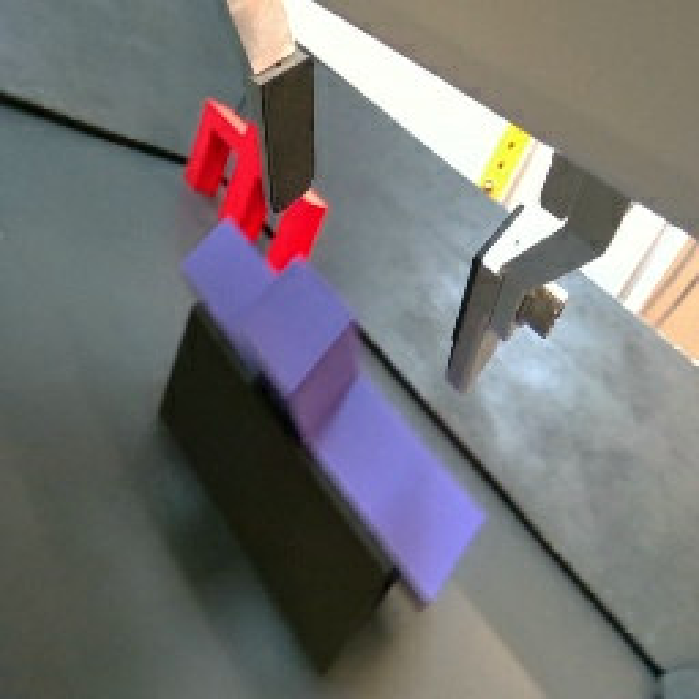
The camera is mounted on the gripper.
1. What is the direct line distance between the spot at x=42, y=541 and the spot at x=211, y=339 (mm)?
It's about 81 millimetres.
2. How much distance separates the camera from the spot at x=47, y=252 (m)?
About 0.245 metres from the camera.
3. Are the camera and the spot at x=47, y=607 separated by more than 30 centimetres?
No
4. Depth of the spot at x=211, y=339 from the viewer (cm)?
I'd say 18.6 centimetres.
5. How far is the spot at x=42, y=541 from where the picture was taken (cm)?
I'd say 14.2 centimetres.
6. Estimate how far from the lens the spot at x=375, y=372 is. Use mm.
The depth is 385 millimetres.
